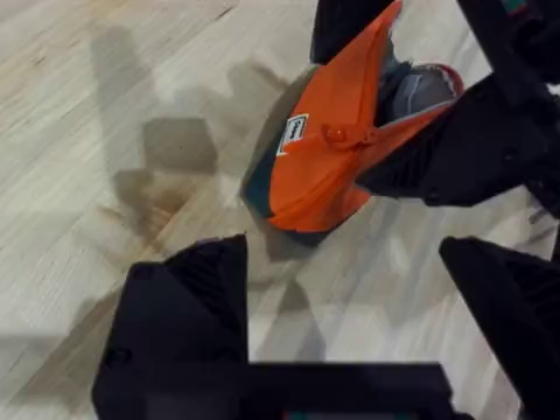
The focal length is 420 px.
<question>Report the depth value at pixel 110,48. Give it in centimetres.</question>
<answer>32.8 cm</answer>
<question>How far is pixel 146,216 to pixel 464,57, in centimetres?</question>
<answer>47.7 cm</answer>
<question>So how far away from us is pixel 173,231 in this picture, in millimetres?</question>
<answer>304 mm</answer>
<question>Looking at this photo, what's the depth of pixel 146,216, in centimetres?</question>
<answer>29.7 cm</answer>
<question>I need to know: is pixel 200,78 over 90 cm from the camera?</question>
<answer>no</answer>
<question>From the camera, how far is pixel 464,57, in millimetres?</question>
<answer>572 mm</answer>
